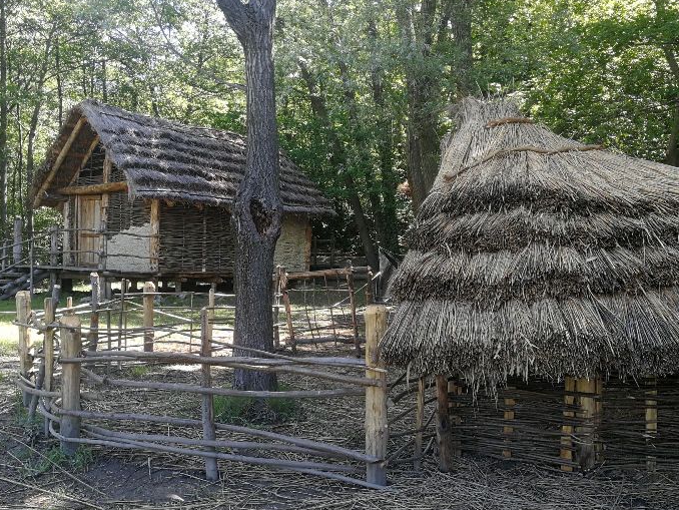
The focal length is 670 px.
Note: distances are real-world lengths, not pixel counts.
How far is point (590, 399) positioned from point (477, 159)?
252 cm

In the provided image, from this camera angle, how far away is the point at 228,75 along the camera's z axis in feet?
73.3

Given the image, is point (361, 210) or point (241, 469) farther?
point (361, 210)

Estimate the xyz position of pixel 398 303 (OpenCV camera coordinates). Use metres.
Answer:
(0.47, 0.38, 5.37)

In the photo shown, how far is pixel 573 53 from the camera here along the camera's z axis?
42.9 feet

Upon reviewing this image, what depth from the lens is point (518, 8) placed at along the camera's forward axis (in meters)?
17.1

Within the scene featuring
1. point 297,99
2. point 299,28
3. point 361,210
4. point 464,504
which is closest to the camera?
point 464,504

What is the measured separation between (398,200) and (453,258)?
17235 millimetres

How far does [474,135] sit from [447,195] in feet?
6.21

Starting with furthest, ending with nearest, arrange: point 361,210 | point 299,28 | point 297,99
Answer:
point 297,99 > point 361,210 > point 299,28

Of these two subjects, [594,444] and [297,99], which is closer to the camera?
[594,444]

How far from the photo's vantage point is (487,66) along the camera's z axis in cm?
1381

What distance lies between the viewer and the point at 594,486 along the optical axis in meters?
4.86

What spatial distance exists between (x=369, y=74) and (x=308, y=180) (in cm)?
734

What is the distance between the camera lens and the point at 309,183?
819 inches

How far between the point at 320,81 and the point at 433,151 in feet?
20.4

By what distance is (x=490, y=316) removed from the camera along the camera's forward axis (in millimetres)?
4831

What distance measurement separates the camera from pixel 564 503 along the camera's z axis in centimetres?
458

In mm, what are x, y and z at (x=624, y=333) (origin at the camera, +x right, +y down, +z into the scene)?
(1924, 528, 4568)

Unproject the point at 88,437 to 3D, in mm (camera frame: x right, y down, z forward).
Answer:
(-2146, 1558, 5696)

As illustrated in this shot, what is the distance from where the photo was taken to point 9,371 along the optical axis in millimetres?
8836

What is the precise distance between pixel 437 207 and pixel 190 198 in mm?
10805
